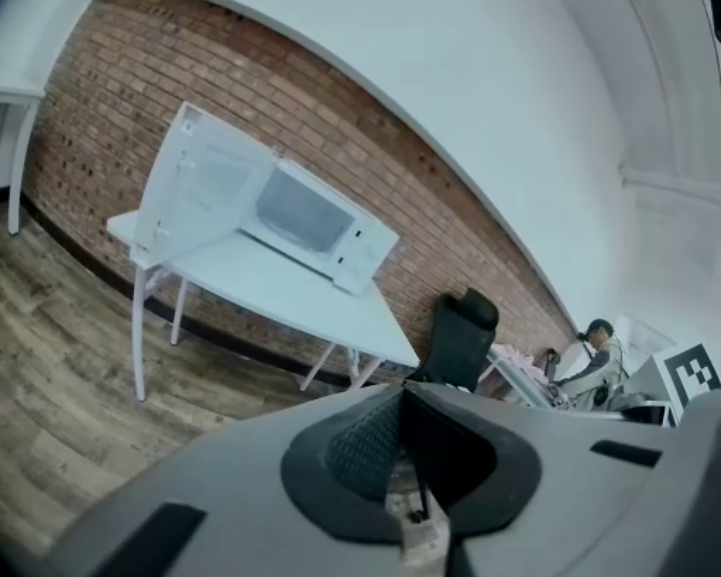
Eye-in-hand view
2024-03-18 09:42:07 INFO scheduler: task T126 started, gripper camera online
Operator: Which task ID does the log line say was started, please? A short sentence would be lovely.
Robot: The log line says task T126 was started.
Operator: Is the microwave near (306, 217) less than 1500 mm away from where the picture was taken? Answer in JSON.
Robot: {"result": true}
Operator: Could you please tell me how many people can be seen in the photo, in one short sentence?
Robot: There is one person visible.
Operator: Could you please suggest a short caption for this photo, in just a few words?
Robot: White microwave on a table by bricks
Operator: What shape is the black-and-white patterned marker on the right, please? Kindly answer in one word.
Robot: Square
